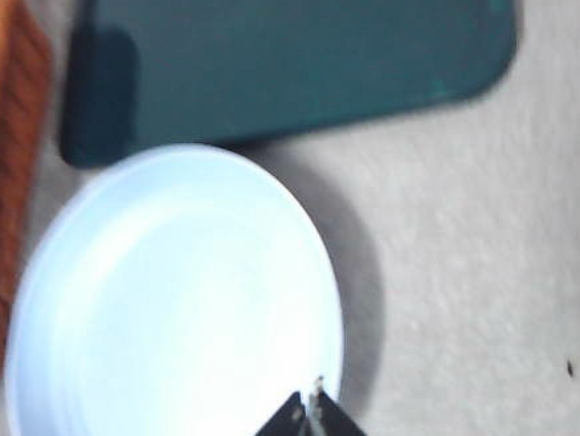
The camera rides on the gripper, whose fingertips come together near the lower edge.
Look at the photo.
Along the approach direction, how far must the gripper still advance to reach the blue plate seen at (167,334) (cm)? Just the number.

18.0

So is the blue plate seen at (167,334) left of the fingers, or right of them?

left

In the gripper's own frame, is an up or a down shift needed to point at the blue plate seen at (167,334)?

down

